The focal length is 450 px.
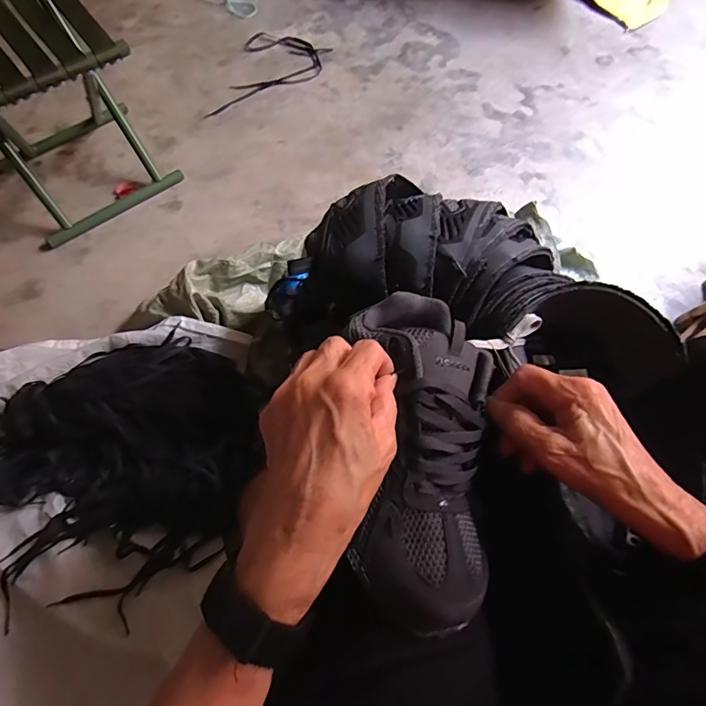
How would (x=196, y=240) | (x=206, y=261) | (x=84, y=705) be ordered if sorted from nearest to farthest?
(x=84, y=705) < (x=206, y=261) < (x=196, y=240)

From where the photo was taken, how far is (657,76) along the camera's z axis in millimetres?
1195

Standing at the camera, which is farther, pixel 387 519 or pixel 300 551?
pixel 387 519

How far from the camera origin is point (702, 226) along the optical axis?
1017 millimetres

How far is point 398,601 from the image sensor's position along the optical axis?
282 mm

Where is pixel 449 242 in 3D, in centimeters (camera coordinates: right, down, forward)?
(10.0, -11.5, 46.4)

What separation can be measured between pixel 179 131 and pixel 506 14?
0.977 m

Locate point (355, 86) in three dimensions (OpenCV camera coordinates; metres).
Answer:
(0.006, -0.674, 1.127)

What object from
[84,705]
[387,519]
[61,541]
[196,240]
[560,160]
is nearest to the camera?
[387,519]

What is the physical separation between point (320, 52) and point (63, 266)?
2.703 ft

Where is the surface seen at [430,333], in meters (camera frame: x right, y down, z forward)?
(0.058, -0.014, 0.329)

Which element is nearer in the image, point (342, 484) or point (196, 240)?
point (342, 484)

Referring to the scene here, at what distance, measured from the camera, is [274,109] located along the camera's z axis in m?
1.082

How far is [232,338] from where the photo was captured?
775 millimetres

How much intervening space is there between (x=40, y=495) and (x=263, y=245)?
535 millimetres

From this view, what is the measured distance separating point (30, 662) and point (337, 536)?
0.641 metres

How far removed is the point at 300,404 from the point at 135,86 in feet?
3.811

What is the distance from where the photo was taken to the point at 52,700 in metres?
0.570

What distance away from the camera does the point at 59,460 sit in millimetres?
671

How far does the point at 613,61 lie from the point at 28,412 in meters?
1.596

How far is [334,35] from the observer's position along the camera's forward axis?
117.0cm

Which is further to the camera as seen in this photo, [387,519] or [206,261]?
[206,261]

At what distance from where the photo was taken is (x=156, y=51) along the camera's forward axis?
1116mm
